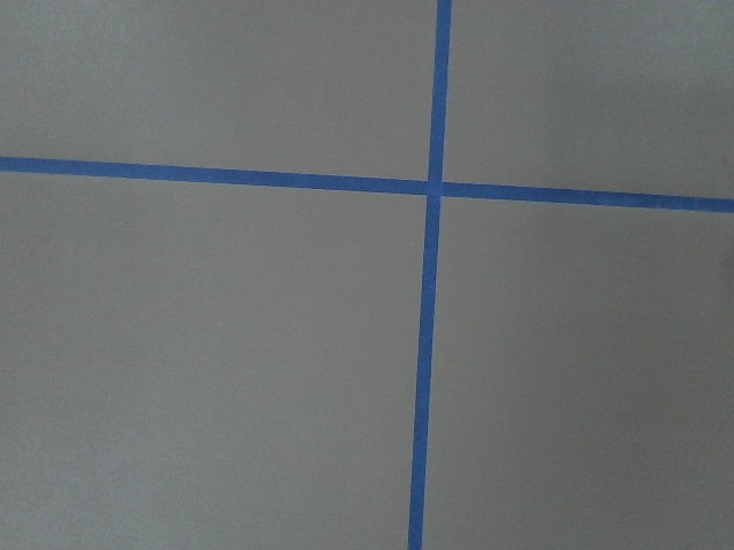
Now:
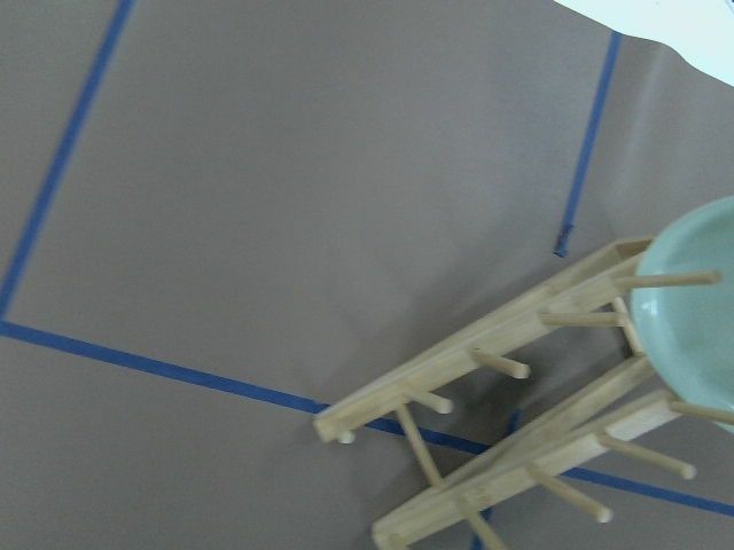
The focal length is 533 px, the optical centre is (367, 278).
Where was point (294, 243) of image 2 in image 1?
[693, 37]
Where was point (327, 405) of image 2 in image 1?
out of view
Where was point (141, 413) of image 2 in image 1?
[583, 248]
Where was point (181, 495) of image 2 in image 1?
[641, 323]
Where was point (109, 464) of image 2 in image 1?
[565, 304]
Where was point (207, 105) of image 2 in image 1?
out of view
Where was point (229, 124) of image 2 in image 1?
out of view
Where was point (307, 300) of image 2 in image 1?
[722, 96]
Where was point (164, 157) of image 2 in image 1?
out of view
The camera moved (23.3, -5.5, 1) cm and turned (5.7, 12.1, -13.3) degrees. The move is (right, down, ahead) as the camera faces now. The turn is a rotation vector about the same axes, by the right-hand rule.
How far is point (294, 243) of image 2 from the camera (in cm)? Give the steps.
Match in image 1: (693, 37)
Lens distortion: small
Corrected for the turn = (693, 37) rotated by (-5.7, -12.1, 13.3) degrees = (581, 176)
Disparity in x = 581 - 294 = 287 px
Pixels from centre = 581 - 367 = 214 px
Depth = (focal length * move right - pixels from centre * move ahead) / disparity = (533 * 23.3 - 214 * 1) / 287 = (12418.9 - 214) / 287 = 12204.9 / 287 = 42.5 cm
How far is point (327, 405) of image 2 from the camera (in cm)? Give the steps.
Match in image 1: out of view, so can't triangulate
Depth by eye ~ 42.2 cm
